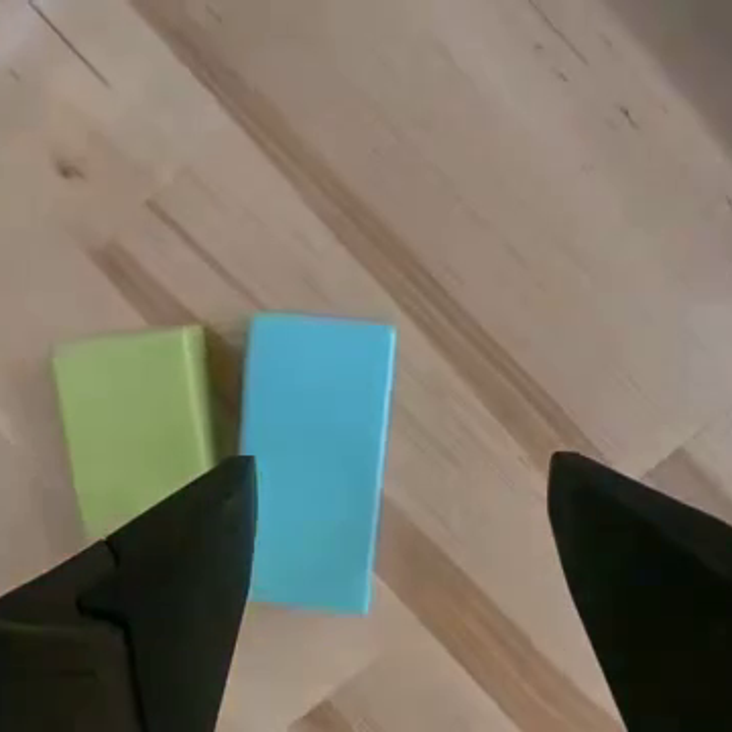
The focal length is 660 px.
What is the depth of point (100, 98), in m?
0.140
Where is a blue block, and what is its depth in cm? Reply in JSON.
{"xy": [318, 458], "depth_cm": 13.4}
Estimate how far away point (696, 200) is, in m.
0.136
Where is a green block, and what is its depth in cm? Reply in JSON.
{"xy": [135, 425], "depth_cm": 13.5}
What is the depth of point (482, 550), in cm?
15.1
